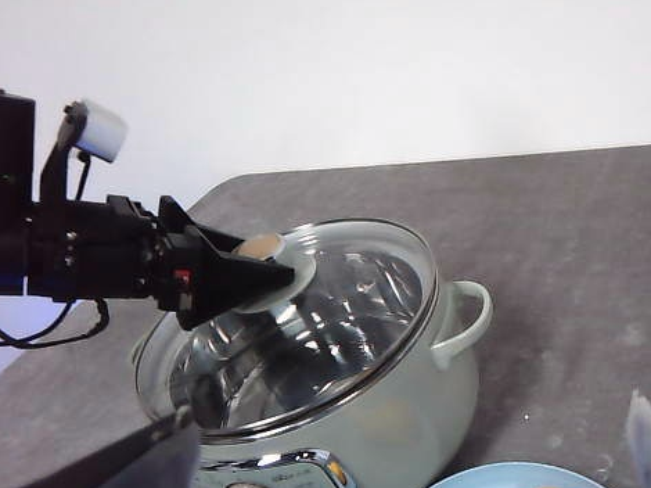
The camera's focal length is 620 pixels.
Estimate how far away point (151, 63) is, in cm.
98.5
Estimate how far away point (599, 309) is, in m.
0.576
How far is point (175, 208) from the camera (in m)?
0.412
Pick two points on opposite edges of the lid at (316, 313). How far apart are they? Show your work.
True span ≈ 22.4 cm
Edges: (165, 416), (423, 241)
Apparent span = √((423 − 165)² + (416 − 241)²) = 312 px
